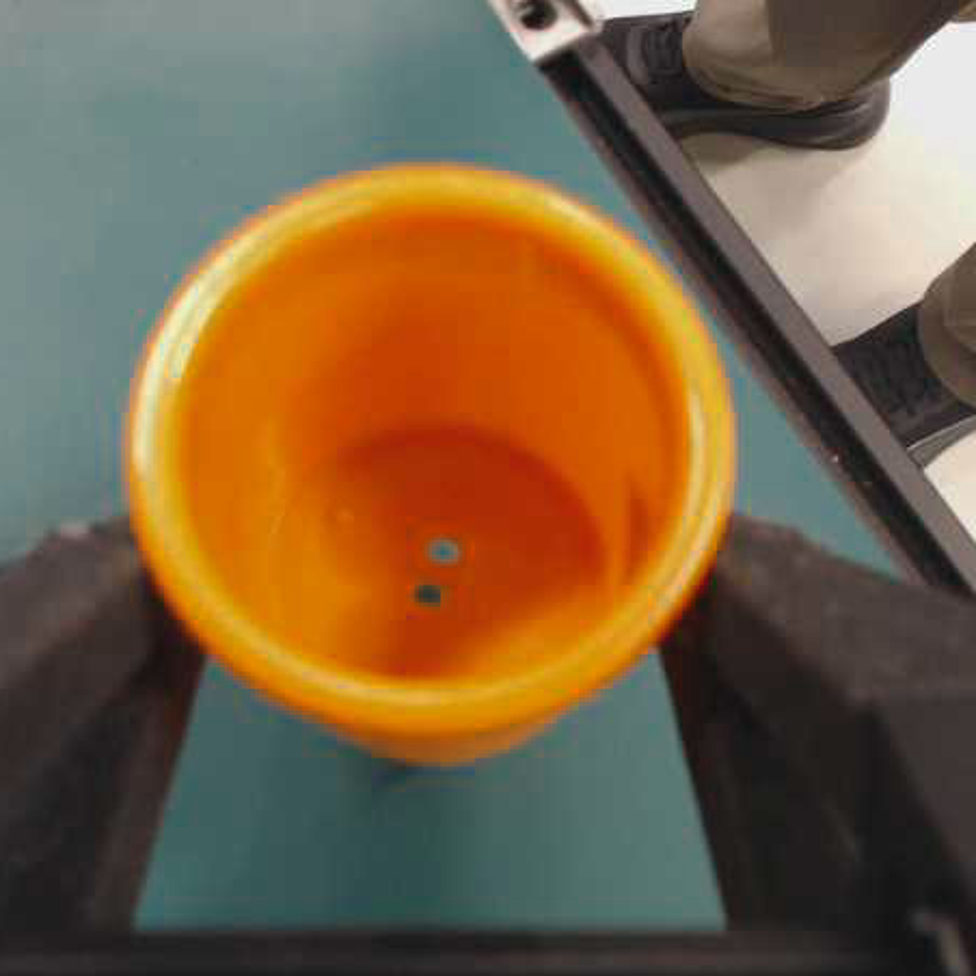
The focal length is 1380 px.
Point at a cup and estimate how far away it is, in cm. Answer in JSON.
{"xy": [428, 448], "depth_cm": 16.7}
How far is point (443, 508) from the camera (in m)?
0.17
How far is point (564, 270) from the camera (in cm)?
13.5
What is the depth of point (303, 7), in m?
0.24
